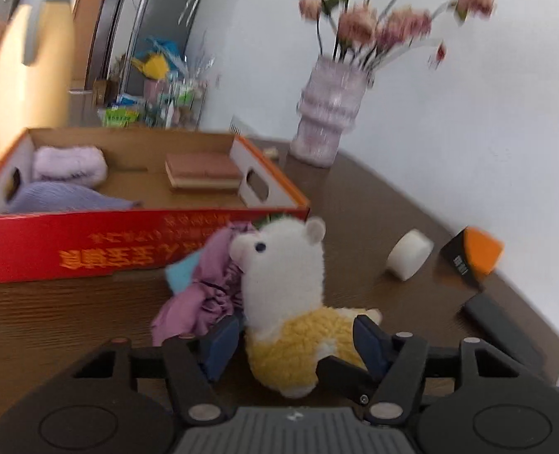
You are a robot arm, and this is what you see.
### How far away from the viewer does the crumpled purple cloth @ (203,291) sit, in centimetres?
Close to 19.0cm.

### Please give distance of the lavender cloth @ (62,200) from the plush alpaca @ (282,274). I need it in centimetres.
Looks like 23.4cm.

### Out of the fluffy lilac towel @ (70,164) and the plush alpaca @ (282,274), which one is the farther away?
The fluffy lilac towel is further away.

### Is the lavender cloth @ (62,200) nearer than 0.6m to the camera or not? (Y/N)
Y

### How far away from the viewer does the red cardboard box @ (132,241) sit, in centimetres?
The depth is 23.8cm.

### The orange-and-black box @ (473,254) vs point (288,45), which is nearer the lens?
The nearer one is the orange-and-black box @ (473,254).

